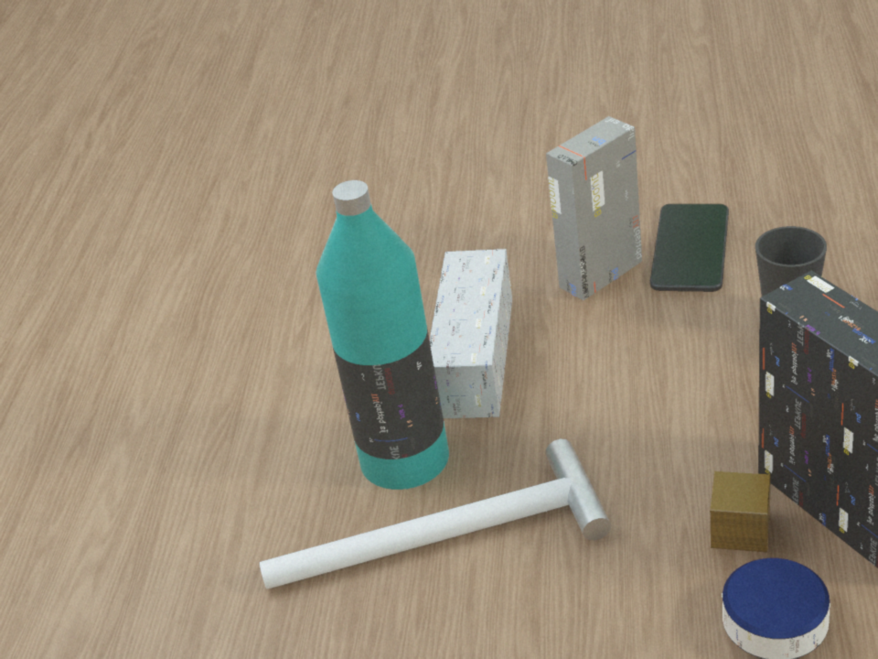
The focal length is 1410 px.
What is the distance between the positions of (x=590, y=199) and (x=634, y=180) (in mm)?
67

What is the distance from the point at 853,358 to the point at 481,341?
0.408 m

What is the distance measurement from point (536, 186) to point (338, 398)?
0.427 m

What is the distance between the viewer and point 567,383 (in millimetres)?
1434

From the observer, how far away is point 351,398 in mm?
1294

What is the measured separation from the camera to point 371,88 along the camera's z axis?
1.985 m

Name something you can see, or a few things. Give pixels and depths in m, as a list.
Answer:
- bottle [381, 345]: 1.238 m
- box [472, 332]: 1.409 m

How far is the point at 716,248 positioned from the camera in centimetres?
156.7

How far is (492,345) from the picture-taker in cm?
138.9

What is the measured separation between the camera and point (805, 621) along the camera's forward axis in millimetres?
1118

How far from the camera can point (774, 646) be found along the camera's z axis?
1.120 metres

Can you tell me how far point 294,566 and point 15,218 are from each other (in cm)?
80.2

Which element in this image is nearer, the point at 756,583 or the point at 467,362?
the point at 756,583

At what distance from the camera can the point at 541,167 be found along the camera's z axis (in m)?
1.763

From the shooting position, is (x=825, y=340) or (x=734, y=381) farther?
(x=734, y=381)

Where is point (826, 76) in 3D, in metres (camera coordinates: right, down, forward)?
(0.506, -0.330, 1.844)

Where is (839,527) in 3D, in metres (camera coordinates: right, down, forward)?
(0.345, 0.171, 1.219)

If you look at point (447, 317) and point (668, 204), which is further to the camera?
point (668, 204)
